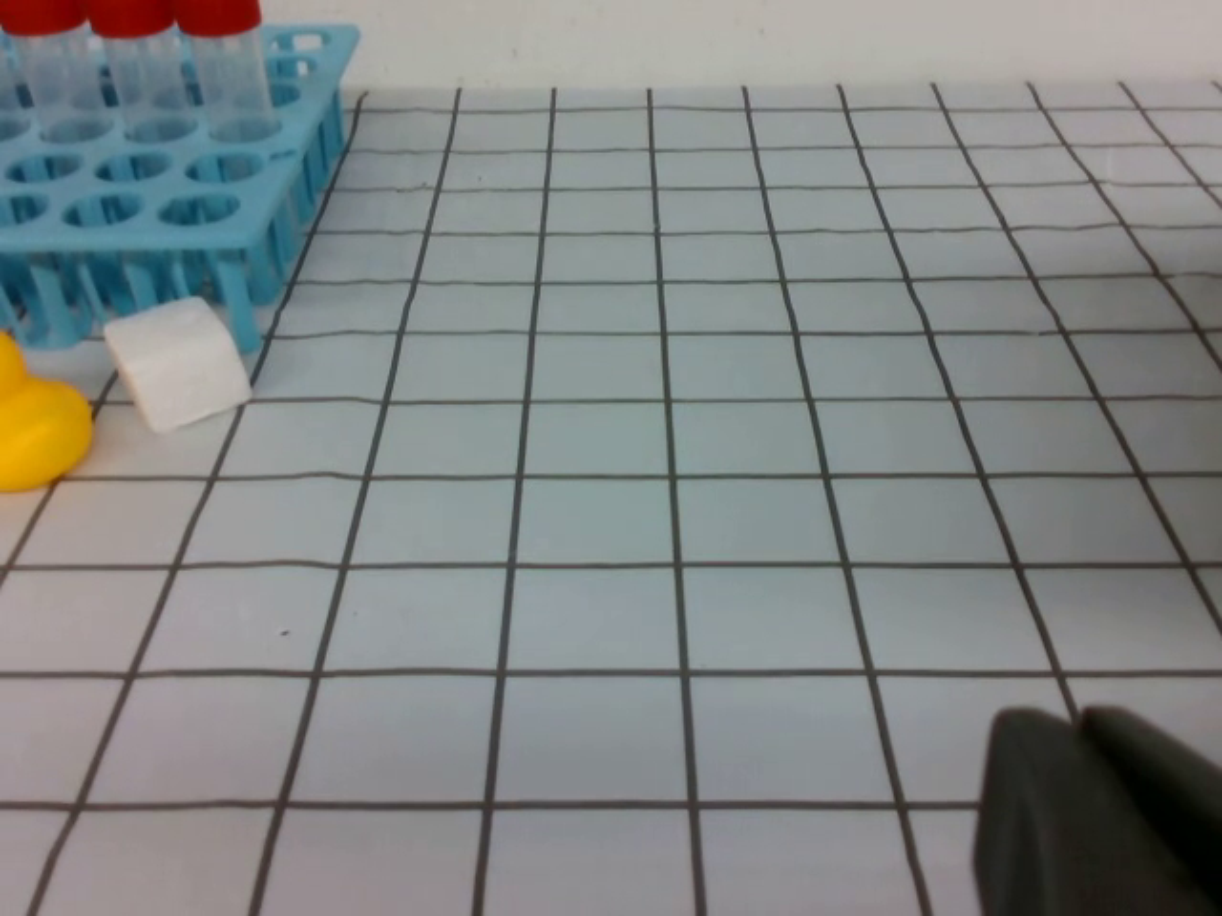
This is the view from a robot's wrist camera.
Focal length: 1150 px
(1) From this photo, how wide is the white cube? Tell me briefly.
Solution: Side to side, the width of the white cube is about 3.4 centimetres.
